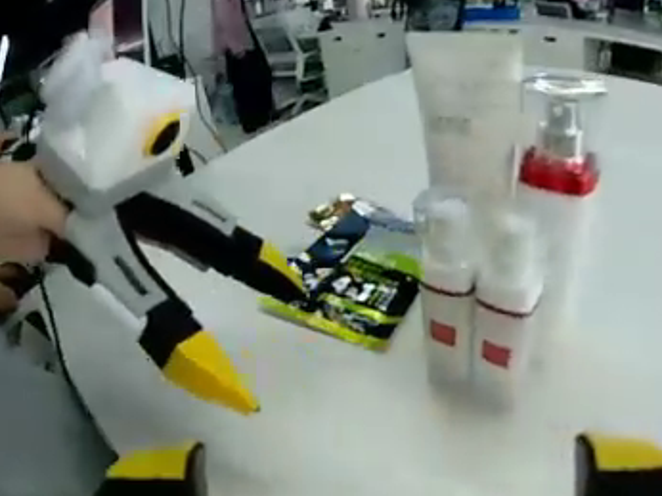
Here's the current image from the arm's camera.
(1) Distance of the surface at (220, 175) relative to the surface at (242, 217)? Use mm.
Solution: 169 mm
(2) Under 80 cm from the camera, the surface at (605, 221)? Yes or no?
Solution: yes
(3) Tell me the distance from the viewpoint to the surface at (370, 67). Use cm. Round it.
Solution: 267 cm
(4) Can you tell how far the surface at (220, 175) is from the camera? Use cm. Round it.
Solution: 60 cm
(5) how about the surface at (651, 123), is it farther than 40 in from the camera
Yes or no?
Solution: no
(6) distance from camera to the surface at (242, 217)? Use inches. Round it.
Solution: 18 in
